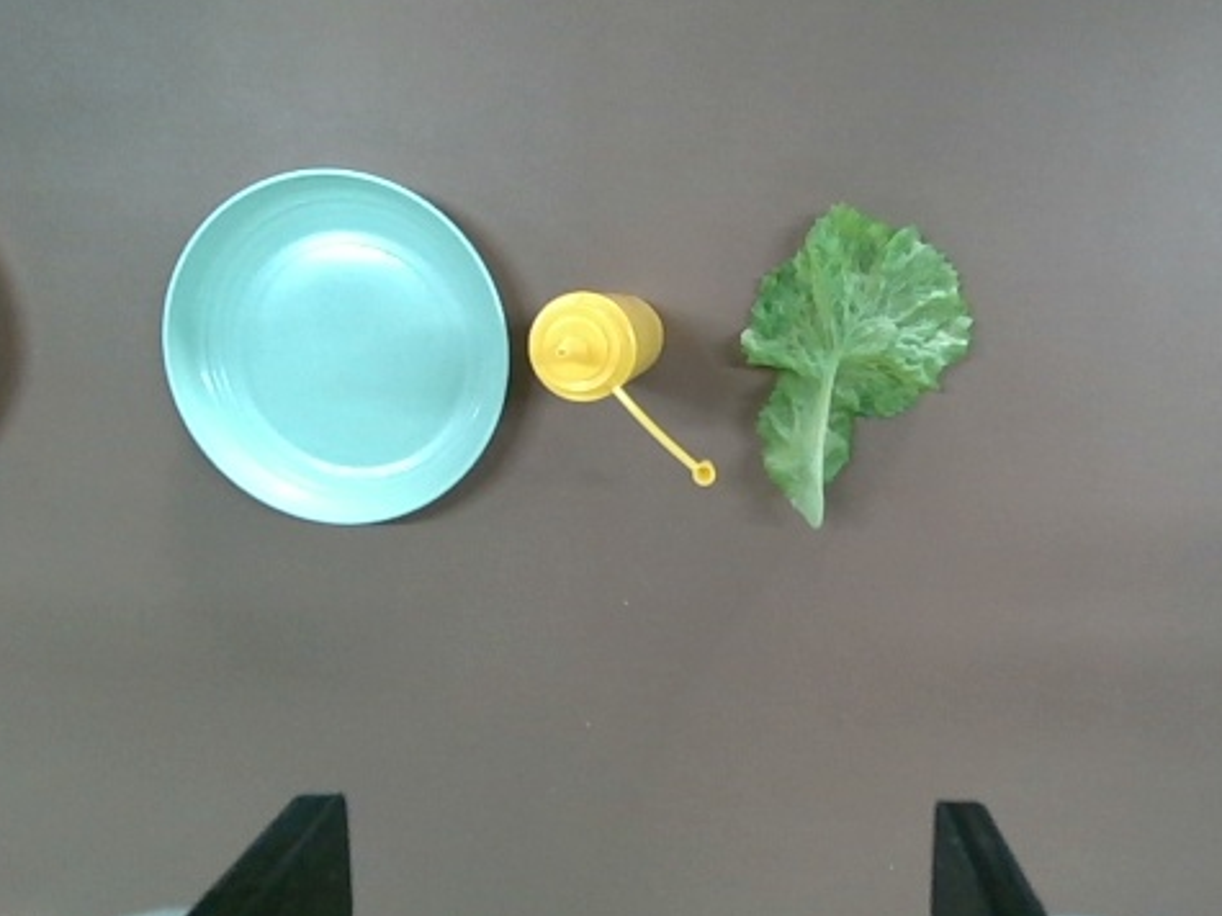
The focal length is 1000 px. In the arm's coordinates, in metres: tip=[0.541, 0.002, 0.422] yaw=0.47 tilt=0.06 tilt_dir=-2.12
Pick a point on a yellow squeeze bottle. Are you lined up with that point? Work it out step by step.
Yellow squeeze bottle: at (592, 340)
Where the gripper would land: (726, 458)
Gap right in the image ≈ -0.052 m
Gap up in the image ≈ 0.072 m
Image right, in the arm's axes = (cos(yaw), sin(yaw)) = (cos(0.47), sin(0.47)) = (0.892, 0.453)
Image up, in the arm's axes = (-sin(yaw), cos(yaw)) = (-0.453, 0.892)
Move = gap right × image right + gap up × image up = -0.052 × (0.892, 0.453) + 0.072 × (-0.453, 0.892) = (-0.079, 0.041) m
Target = tip + move = (0.541, 0.002) + (-0.079, 0.041) = (0.462, 0.043) m
Length of the move = √((-0.079)² + 0.041²) = 0.089 m
Lined up (within 0.02 m)? 0.089 ≥ 0.02, so no
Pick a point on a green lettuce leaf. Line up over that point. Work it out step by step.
Green lettuce leaf: at (860, 317)
Where the gripper would land: (726, 458)
Gap right in the image ≈ 0.075 m
Gap up in the image ≈ 0.081 m
Image right, in the arm's axes = (cos(yaw), sin(yaw)) = (cos(0.47), sin(0.47)) = (0.892, 0.453)
Image up, in the arm's axes = (-sin(yaw), cos(yaw)) = (-0.453, 0.892)
Move = gap right × image right + gap up × image up = 0.075 × (0.892, 0.453) + 0.081 × (-0.453, 0.892) = (0.030, 0.106) m
Target = tip + move = (0.541, 0.002) + (0.030, 0.106) = (0.571, 0.108) m
Length of the move = √(0.030² + 0.106²) = 0.110 m
Lined up before the move (within 0.02 m)? 0.110 ≥ 0.02, so no
